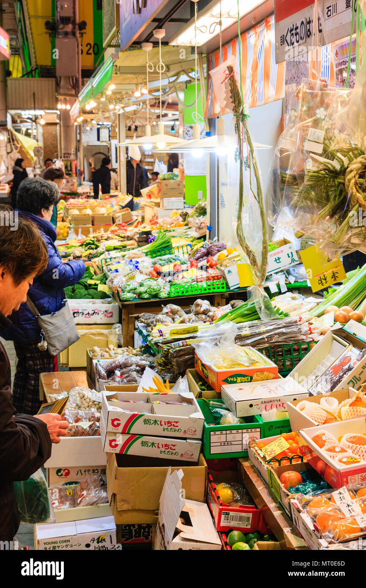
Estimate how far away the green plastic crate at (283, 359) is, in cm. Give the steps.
Endpoints: (257, 347), (312, 347)
Actual size ~ 33.1 cm
Size in the image = 312 - 257 = 55 px
Focal length ~ 520 px
Depth = focal length * actual size / size in the image = 520 * 33.1 / 55 = 312.9 cm
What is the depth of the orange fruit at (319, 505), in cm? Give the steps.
Endpoints: (308, 513), (330, 501)
Actual size ~ 8.7 cm
Size in the image = sqrt((330 - 308)**2 + (513 - 501)**2) = 25 px
Depth = focal length * actual size / size in the image = 520 * 8.7 / 25 = 181.0 cm
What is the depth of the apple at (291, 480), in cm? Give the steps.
Endpoints: (280, 483), (300, 475)
Actual size ~ 8.5 cm
Size in the image = sqrt((300 - 280)**2 + (483 - 475)**2) = 22 px
Depth = focal length * actual size / size in the image = 520 * 8.5 / 22 = 200.9 cm
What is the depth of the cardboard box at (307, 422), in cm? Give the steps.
Endpoints: (287, 409), (357, 391)
Actual size ~ 33.3 cm
Size in the image = sqrt((357 - 287)**2 + (409 - 391)**2) = 72 px
Depth = focal length * actual size / size in the image = 520 * 33.3 / 72 = 240.5 cm
